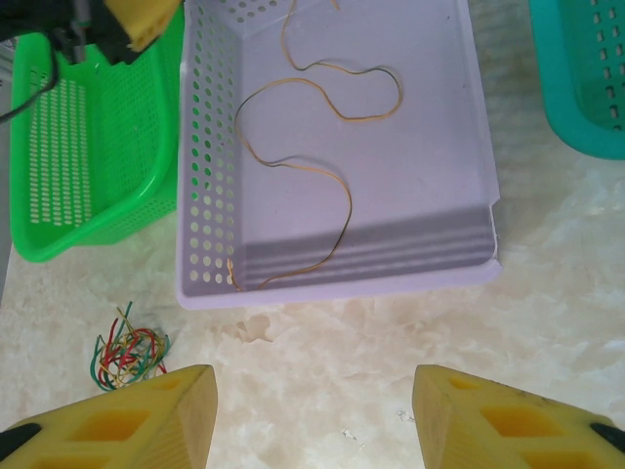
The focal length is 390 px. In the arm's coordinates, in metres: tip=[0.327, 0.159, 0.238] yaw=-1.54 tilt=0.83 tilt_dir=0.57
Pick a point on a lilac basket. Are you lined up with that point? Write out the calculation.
Lilac basket: at (210, 147)
Where the gripper would land, going straight down: (461, 347)
Error right in the image ≈ -0.212 m
Error up in the image ≈ 0.191 m
Image right, in the arm's axes = (cos(yaw), sin(yaw)) = (cos(-1.54), sin(-1.54)) = (0.031, -1.000)
Image up, in the arm's axes = (-sin(yaw), cos(yaw)) = (1.000, 0.031)
Move = error right × image right + error up × image up = -0.212 × (0.031, -1.000) + 0.191 × (1.000, 0.031) = (0.184, 0.218) m
Goal = tip + move = (0.327, 0.159) + (0.184, 0.218) = (0.511, 0.377) m
Distance to move = √(0.184² + 0.218²) = 0.285 m
Lined up (within 0.02 m)? 0.285 ≥ 0.02, so no
